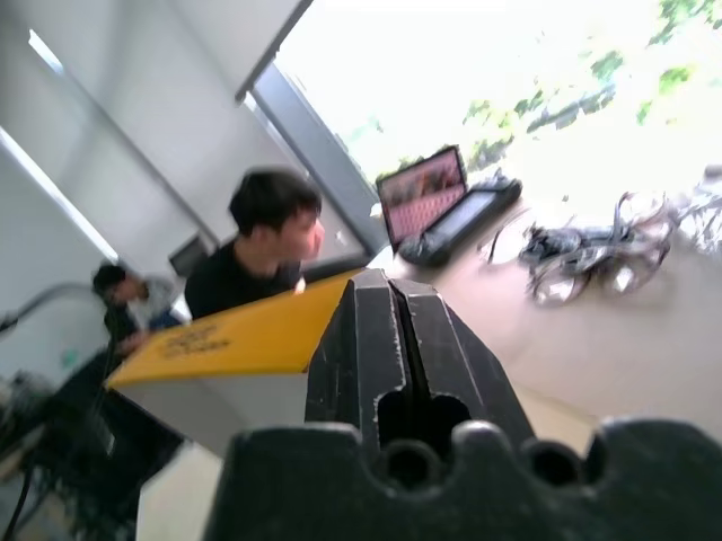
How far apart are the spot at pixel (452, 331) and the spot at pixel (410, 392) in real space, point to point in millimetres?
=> 14
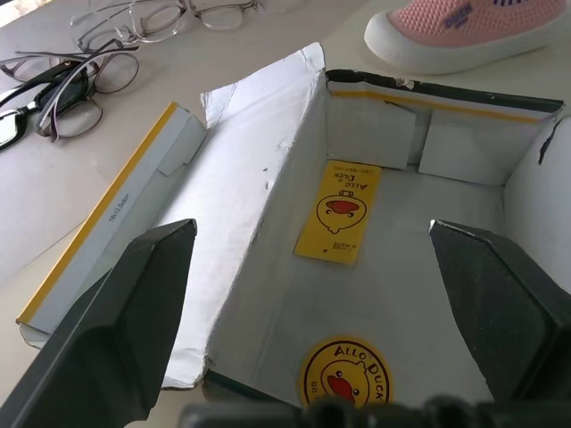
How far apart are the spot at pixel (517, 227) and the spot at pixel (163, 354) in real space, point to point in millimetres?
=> 194
